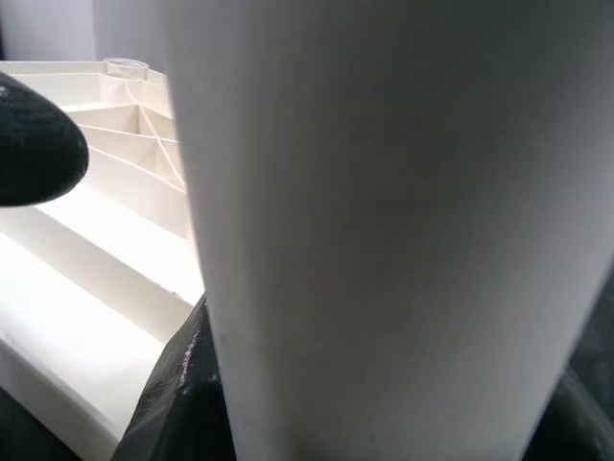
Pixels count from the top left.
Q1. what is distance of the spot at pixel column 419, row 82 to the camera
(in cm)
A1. 3.9 centimeters

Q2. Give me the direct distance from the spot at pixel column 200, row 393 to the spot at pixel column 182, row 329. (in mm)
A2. 16 millimeters

